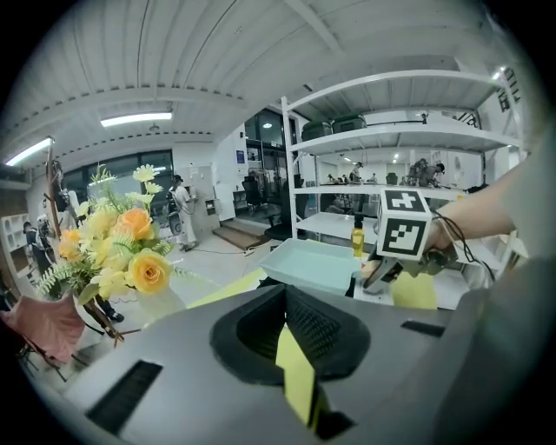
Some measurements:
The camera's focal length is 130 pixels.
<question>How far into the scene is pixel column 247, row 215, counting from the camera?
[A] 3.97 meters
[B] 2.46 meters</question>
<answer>A</answer>
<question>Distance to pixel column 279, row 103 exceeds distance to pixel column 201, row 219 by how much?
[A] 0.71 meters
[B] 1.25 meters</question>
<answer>B</answer>
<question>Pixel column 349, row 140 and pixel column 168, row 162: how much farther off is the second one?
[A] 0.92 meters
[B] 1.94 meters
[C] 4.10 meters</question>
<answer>B</answer>
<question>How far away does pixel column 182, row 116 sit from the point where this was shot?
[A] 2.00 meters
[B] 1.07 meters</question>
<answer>A</answer>
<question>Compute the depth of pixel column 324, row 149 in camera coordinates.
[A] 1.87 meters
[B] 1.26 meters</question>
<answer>B</answer>
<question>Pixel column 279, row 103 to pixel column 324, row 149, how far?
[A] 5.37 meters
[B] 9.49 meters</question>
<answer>A</answer>
